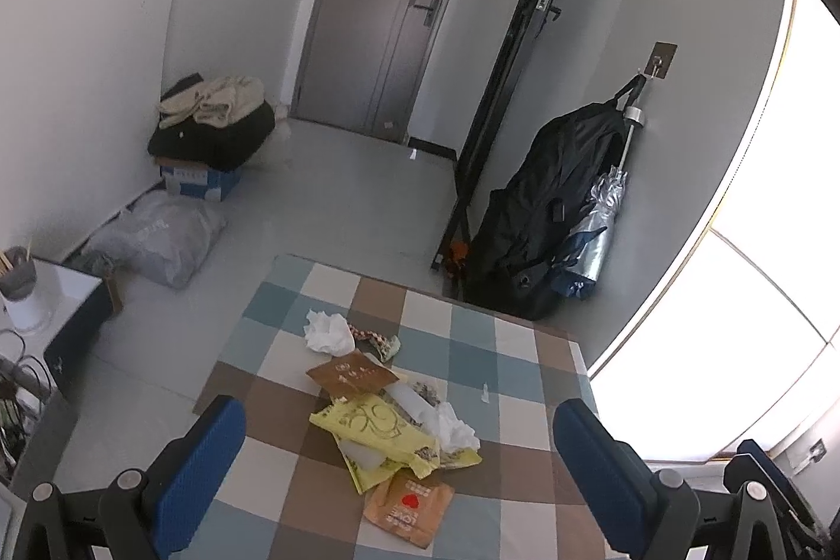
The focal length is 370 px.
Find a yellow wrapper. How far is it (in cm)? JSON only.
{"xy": [369, 421], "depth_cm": 27.4}
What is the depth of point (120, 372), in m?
0.66
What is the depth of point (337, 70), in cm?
210.4
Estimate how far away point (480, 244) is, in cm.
69.8
